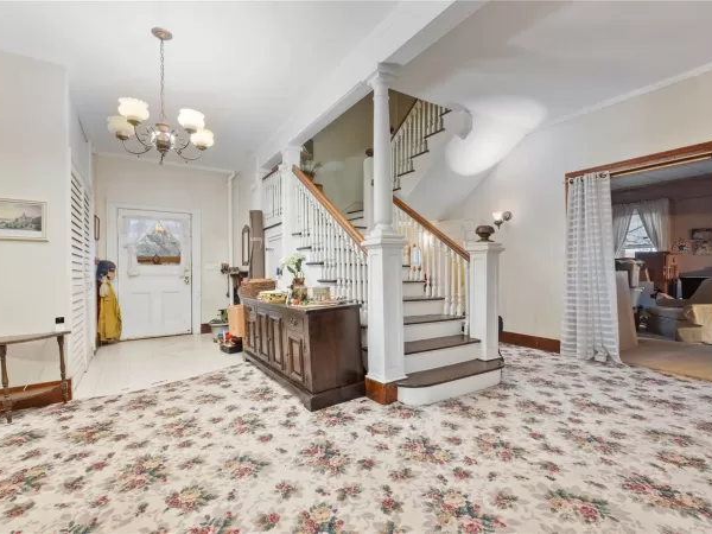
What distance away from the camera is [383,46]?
2.65 meters

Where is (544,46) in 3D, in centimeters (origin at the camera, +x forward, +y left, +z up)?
(299, -159, 186)

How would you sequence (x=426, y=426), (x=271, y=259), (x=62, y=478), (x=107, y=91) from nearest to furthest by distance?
(x=62, y=478)
(x=426, y=426)
(x=107, y=91)
(x=271, y=259)

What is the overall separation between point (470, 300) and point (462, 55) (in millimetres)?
2236

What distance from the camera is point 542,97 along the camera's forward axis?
390cm

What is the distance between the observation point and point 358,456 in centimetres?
201

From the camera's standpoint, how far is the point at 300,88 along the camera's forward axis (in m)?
3.54

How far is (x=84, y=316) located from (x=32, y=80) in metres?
2.48

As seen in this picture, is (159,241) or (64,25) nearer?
(64,25)

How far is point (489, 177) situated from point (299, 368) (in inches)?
155

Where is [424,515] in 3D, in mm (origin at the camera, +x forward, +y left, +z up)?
(1528, -296, -1077)

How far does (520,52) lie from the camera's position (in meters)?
3.08

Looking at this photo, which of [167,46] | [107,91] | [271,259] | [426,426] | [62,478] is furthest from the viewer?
[271,259]

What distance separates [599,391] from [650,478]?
144cm

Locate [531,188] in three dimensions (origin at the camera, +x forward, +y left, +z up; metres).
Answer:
(4.70, -2.32, 1.05)

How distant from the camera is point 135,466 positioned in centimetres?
192

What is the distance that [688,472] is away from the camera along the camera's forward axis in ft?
5.98

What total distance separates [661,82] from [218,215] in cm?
627

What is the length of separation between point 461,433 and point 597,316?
2.76m

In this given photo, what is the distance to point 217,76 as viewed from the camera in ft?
10.8

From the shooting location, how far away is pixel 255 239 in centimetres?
519

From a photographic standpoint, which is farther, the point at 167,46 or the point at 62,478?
the point at 167,46

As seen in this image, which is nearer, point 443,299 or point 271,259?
point 443,299
